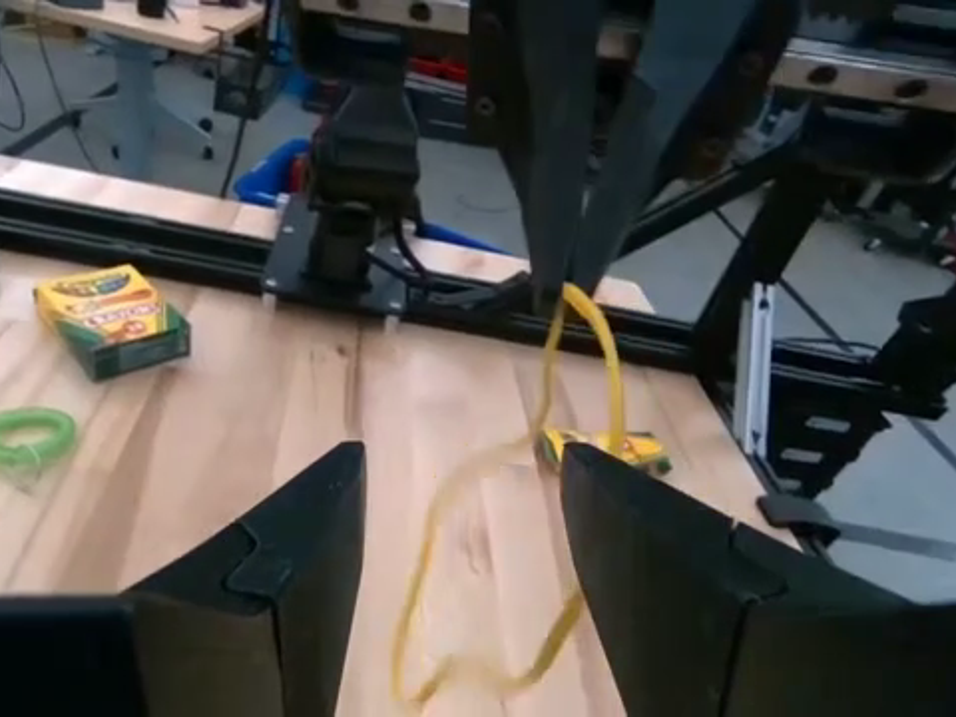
- Report the depth value at the yellow crayon box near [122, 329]. Roughly is fine.
- Roughly 45cm.
- I need to center on the yellow crayon box. Shift left or right?
- Left, as far as I can tell.
